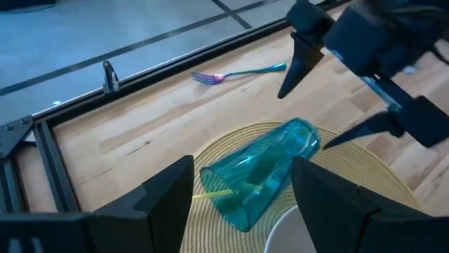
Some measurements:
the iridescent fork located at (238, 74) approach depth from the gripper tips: 38.8 cm.
